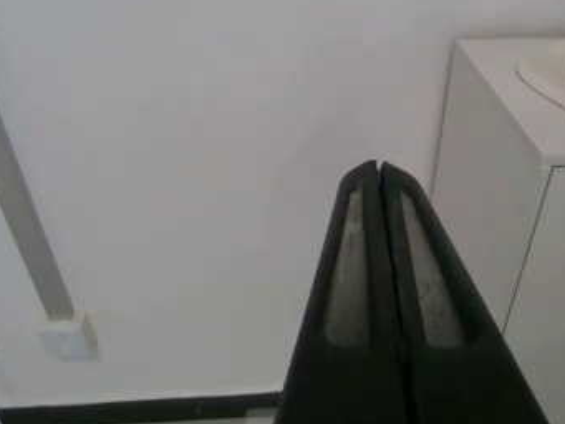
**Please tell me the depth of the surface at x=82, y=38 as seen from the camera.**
around 59.8cm

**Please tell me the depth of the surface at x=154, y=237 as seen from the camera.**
around 76.5cm

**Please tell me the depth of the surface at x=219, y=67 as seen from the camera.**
around 61.7cm

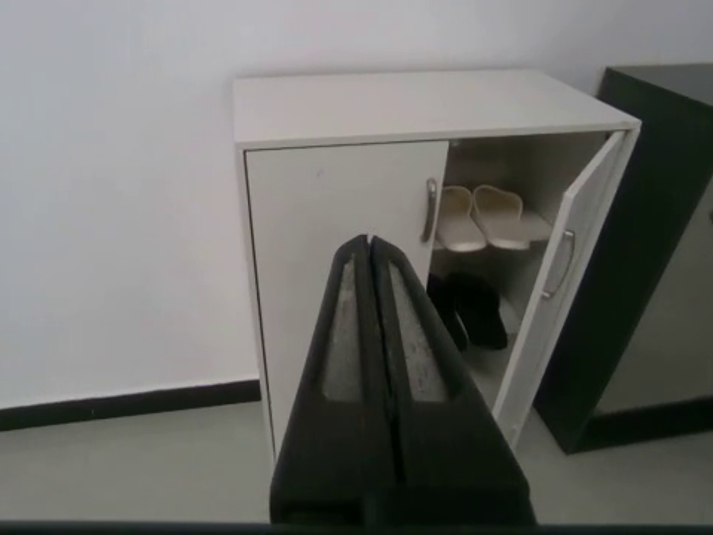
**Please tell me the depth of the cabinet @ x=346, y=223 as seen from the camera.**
around 58.1cm

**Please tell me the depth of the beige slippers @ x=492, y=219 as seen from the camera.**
around 76.6cm

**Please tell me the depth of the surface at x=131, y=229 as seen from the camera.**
around 80.8cm

